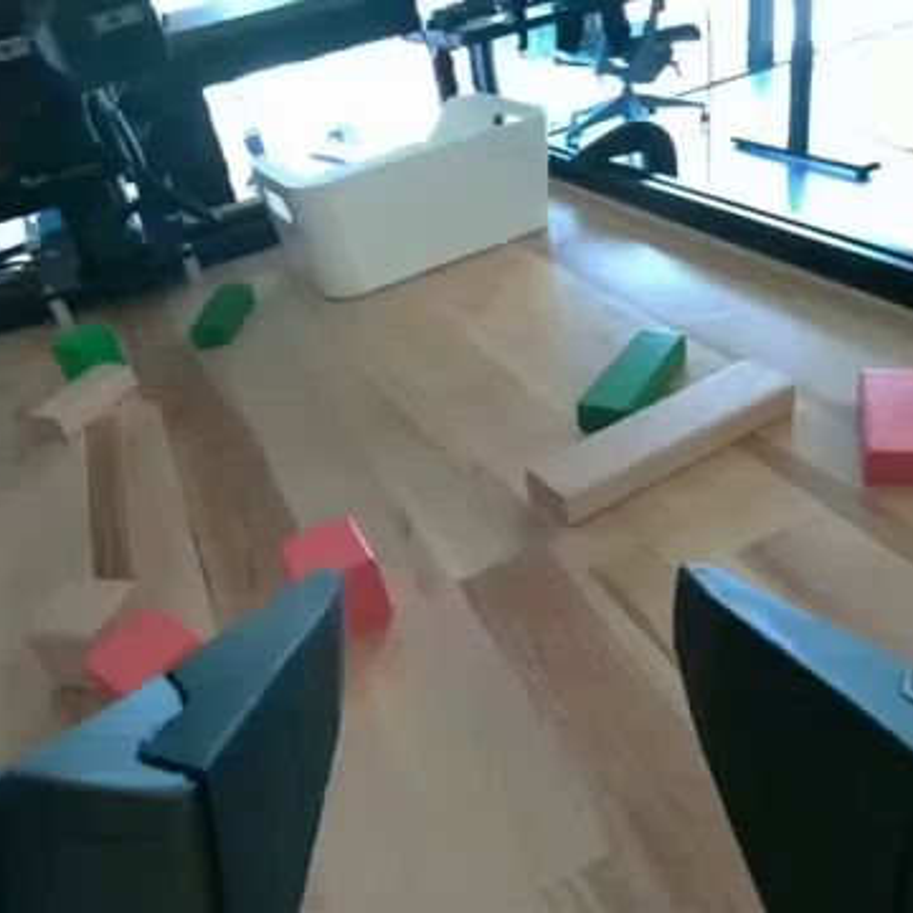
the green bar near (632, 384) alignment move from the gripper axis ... 0.076 m right, then 0.045 m down
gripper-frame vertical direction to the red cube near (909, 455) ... down
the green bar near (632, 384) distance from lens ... 0.377 m
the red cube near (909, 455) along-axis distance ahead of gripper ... 0.187 m
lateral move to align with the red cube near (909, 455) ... 0.161 m right
